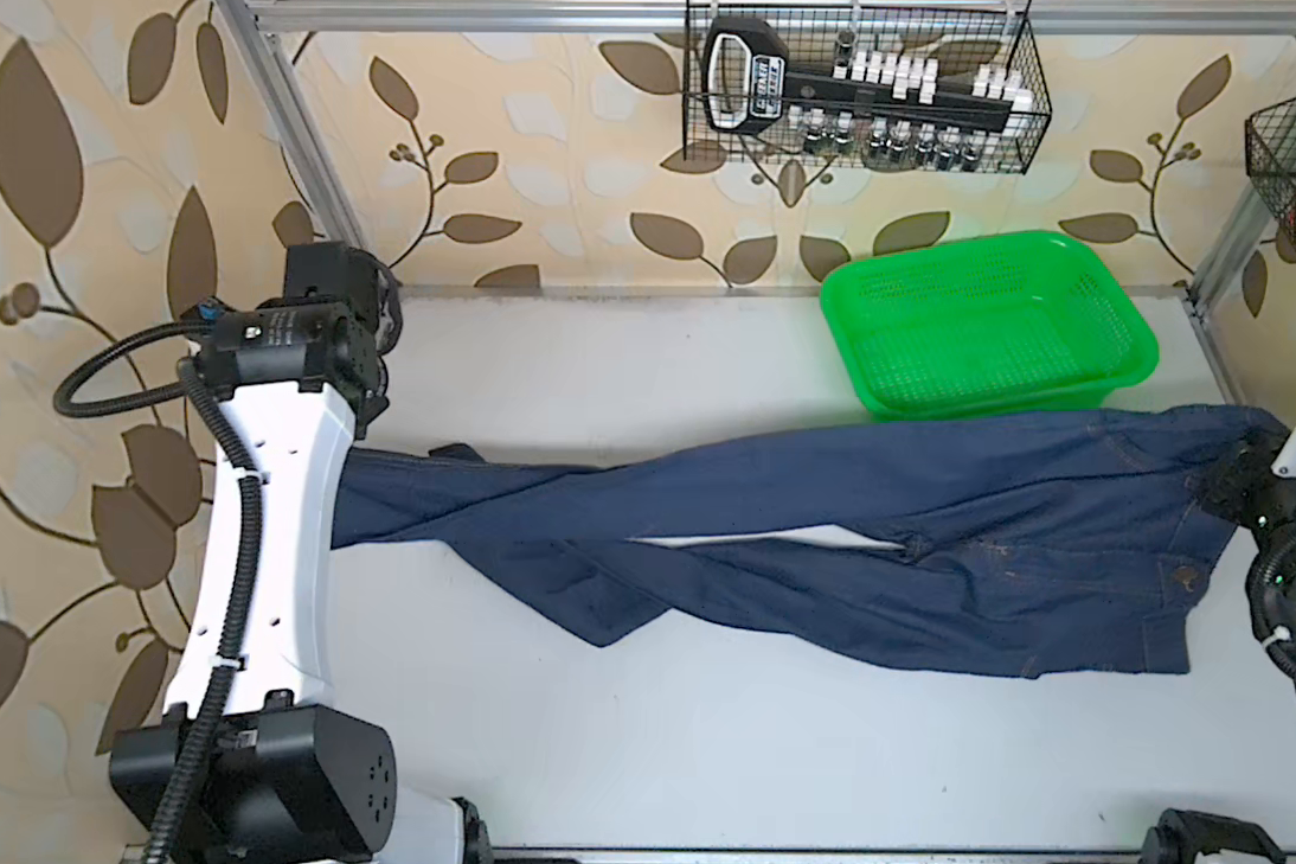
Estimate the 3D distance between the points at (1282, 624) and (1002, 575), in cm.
31.4
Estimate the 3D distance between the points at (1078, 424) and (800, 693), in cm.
38.5
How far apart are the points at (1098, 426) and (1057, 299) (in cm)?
44.0
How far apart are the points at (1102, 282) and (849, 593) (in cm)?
54.3
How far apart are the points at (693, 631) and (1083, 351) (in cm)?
63.2
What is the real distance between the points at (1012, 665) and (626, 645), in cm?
38.9
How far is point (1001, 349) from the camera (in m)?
1.166
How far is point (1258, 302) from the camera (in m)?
1.166
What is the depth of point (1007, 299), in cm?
120.5
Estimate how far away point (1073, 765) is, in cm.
87.2
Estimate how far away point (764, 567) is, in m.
0.929
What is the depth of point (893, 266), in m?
1.149
